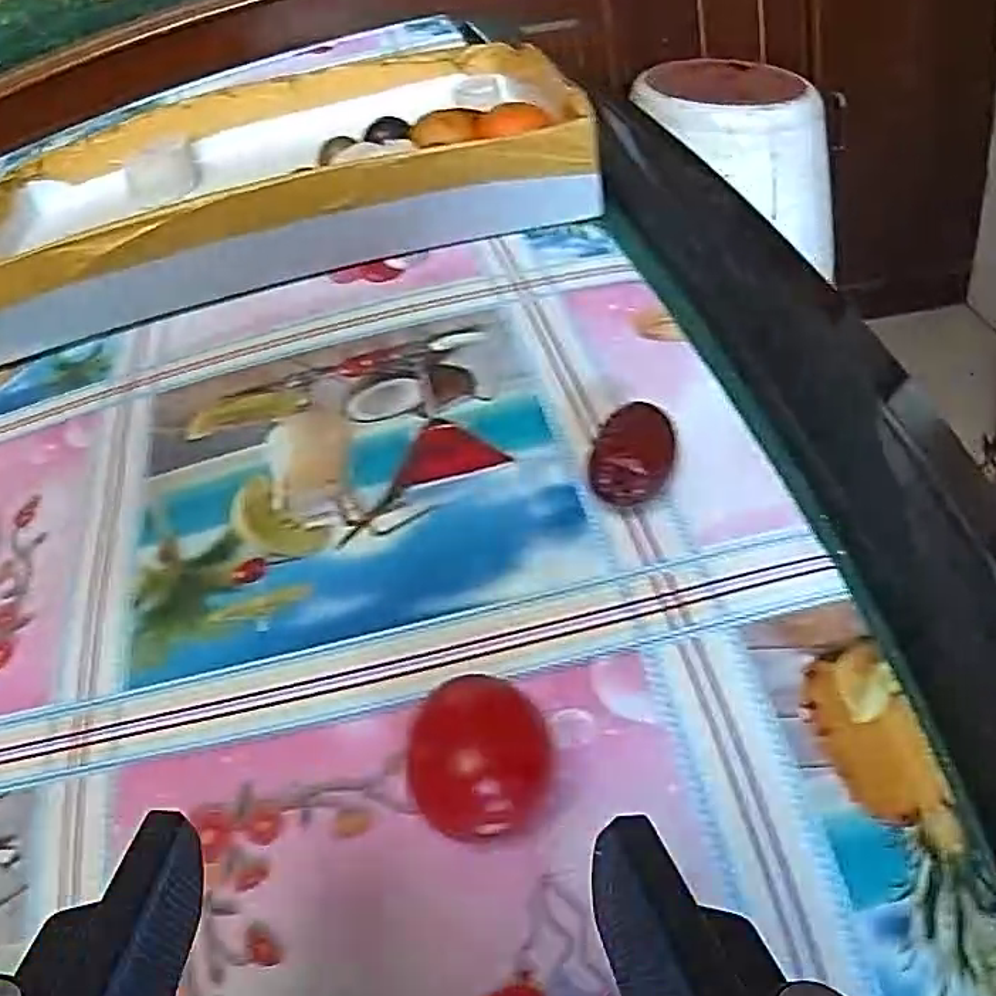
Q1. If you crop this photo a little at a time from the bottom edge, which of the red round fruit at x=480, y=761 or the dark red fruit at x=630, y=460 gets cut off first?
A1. the red round fruit

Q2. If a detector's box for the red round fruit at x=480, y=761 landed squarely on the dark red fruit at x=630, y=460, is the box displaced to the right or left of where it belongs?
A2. right

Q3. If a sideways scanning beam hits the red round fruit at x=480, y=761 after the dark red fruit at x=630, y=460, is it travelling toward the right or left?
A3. left

